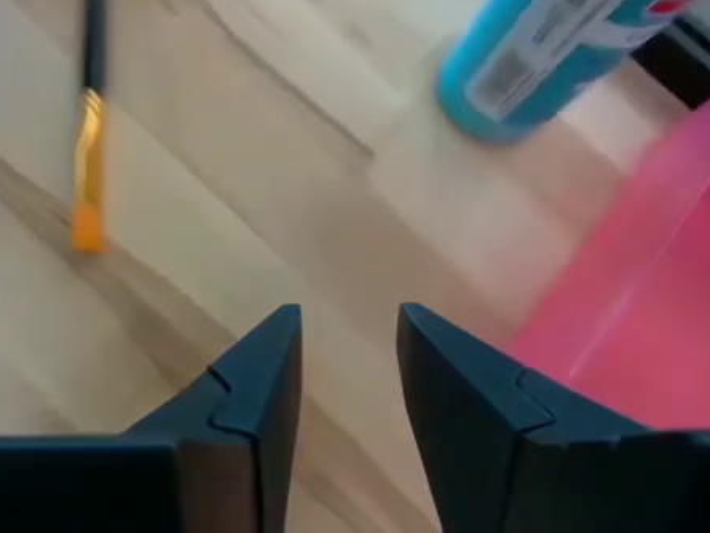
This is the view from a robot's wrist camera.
In the camera on the hand, the pink tray near (674, 327) is how much up or down from the gripper center line (inches)?
Answer: 2.0 inches down
Check whether the end effector's approach axis comes within 1.4 inches of the blue bottle near (578, 8). (Y/N)
Answer: N
Does the TCP fall short of the blue bottle near (578, 8) after 3 inches along its heading? (Y/N)
Answer: N
